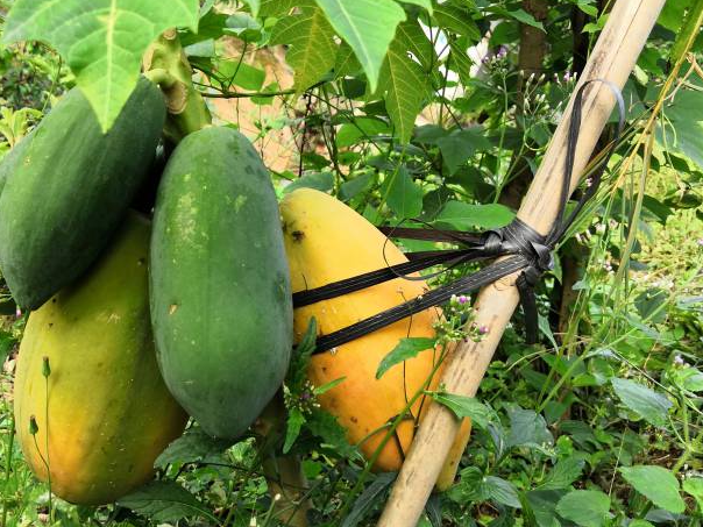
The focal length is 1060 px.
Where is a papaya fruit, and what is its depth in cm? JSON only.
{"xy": [220, 280], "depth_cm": 74.6}
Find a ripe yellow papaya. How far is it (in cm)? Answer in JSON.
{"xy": [96, 379], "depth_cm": 83.4}
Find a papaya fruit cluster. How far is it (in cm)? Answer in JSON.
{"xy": [172, 294], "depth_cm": 75.3}
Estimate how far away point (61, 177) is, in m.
0.77
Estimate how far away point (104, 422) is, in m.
0.84
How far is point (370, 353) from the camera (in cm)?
88.1
